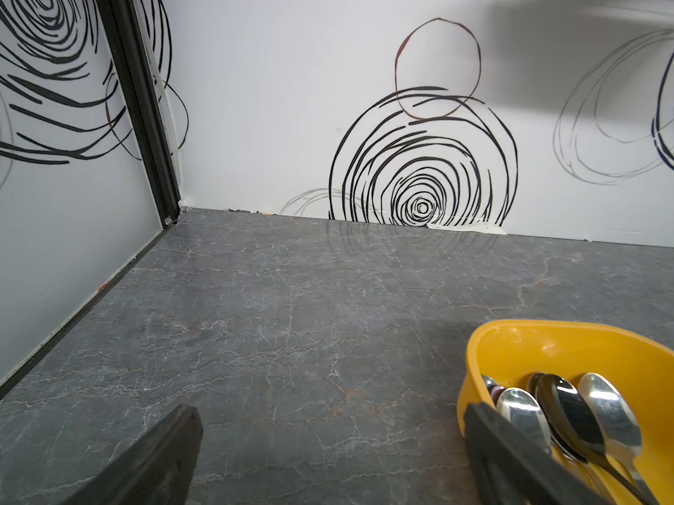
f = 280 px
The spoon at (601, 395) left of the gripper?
Nope.
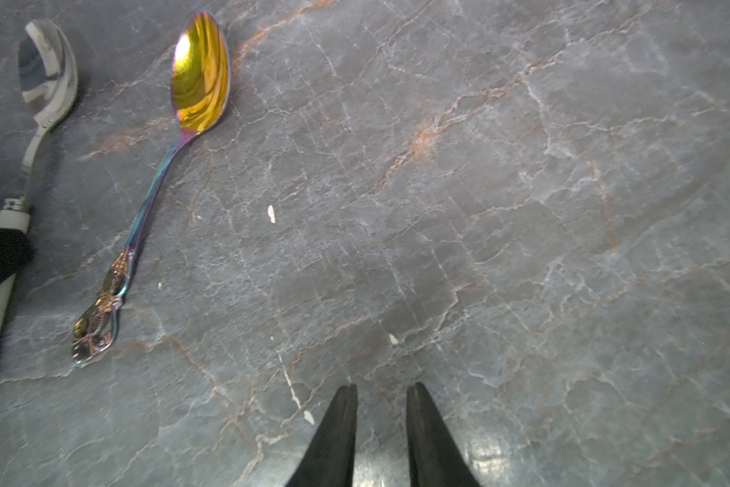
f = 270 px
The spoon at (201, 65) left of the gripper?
Yep.
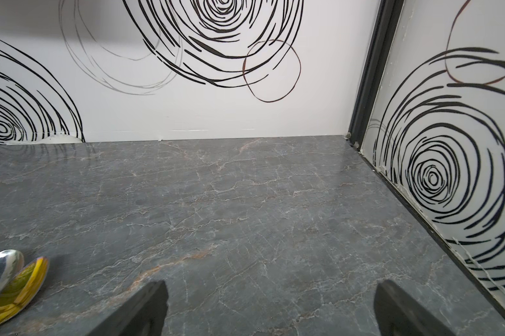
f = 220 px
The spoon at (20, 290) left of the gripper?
Yep.
